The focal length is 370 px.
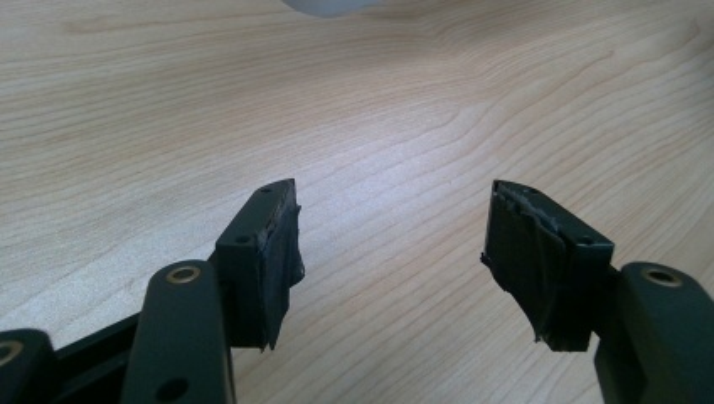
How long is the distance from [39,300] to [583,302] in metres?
0.147

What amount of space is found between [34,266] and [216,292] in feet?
0.301

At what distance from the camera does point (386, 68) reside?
18.6 centimetres

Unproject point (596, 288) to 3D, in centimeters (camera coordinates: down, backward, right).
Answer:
(1.7, -7.3, 4.8)

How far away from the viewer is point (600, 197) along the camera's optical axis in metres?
0.198

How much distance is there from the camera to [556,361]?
0.154 m

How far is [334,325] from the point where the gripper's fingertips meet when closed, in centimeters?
5.1

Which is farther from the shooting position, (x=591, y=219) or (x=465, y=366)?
(x=591, y=219)

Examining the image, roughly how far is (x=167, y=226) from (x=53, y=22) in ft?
0.317

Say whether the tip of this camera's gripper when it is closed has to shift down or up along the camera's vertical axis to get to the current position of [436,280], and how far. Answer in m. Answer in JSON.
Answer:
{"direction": "down", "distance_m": 0.030}

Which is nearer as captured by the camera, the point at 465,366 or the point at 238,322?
the point at 238,322

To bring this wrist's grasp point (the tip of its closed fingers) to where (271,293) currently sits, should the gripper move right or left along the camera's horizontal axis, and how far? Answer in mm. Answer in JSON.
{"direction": "left", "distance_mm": 27}

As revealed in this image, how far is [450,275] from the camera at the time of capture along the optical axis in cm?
15.4

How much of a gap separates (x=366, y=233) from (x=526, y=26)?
0.187 meters

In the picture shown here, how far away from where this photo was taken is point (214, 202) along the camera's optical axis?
0.136m

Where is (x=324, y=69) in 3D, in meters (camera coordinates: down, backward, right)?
(-0.063, -0.174, -0.016)

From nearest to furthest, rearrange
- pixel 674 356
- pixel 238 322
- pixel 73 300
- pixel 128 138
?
pixel 674 356
pixel 238 322
pixel 73 300
pixel 128 138

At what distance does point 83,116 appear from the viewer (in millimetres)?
133

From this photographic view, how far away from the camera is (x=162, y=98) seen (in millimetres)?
145

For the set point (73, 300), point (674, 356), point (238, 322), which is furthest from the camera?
point (73, 300)

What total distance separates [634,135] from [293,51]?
0.698 feet

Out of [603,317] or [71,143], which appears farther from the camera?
[71,143]

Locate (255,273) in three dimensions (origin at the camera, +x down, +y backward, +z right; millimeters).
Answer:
(13, -68, -19)

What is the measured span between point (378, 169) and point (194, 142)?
2.99 inches

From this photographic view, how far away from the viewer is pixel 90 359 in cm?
5.7

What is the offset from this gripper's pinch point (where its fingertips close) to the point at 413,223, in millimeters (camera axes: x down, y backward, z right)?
(7, -46, 14)

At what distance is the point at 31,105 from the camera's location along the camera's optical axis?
5.10 inches
